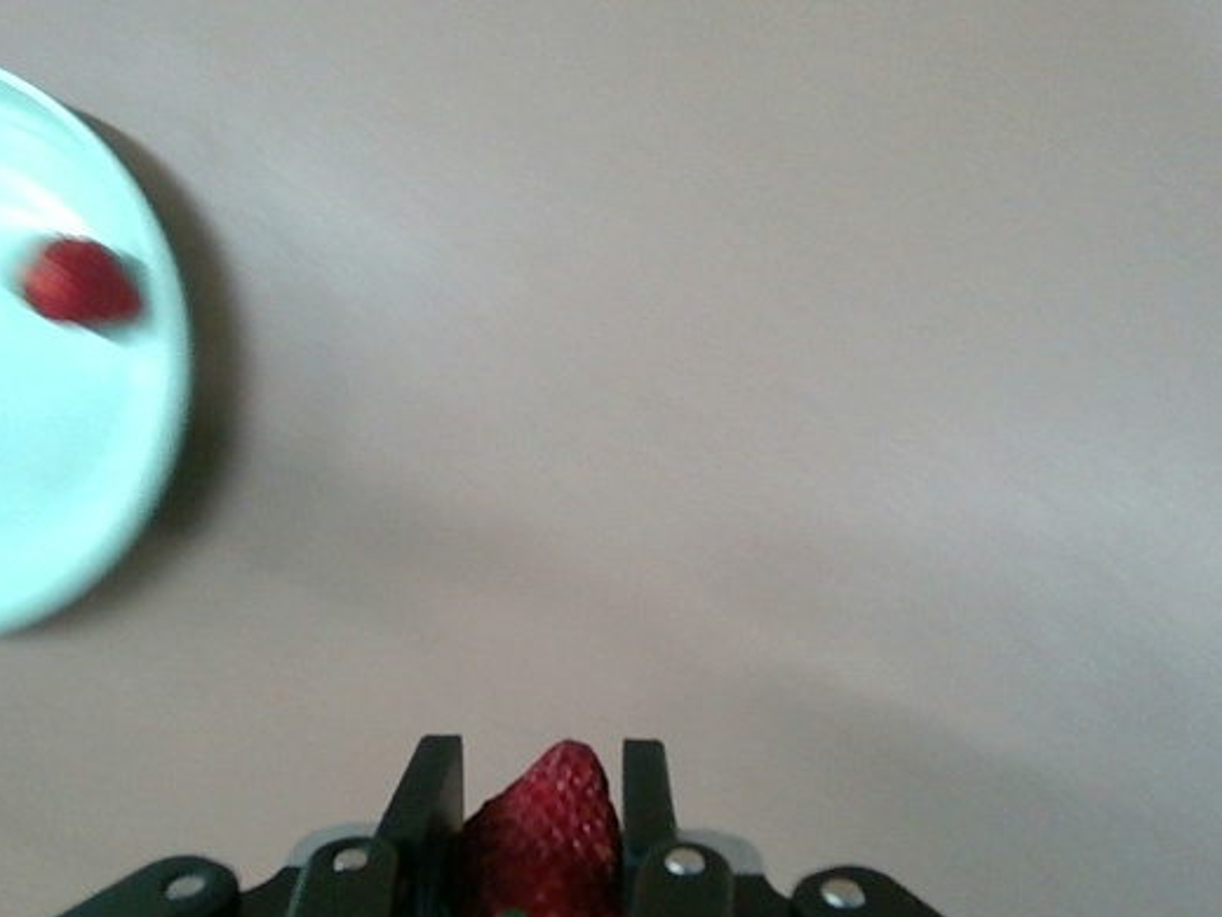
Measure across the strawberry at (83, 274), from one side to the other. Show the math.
True size ≈ 2.8 cm
Edge pixels: (83, 238), (83, 323)
Size in the image = 323 − 238 = 85 px
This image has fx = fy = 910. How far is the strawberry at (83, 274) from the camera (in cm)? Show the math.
Distance = focal length × true size / size in the image = 910 × 2.8 / 85 = 30.0 cm
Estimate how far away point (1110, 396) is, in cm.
29.7
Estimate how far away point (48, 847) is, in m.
0.340
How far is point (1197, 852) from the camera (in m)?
0.306
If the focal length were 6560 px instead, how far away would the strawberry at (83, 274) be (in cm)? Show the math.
Distance = focal length × true size / size in the image = 6560 × 2.8 / 85 = 216.1 cm
